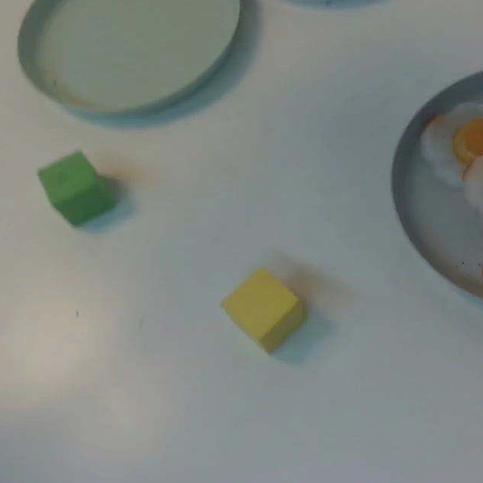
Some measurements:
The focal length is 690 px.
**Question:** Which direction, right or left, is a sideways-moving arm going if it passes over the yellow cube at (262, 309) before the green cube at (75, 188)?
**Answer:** Left.

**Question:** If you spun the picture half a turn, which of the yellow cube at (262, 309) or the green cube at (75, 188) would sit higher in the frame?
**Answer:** The yellow cube.

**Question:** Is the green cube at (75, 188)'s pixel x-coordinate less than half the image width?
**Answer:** Yes.

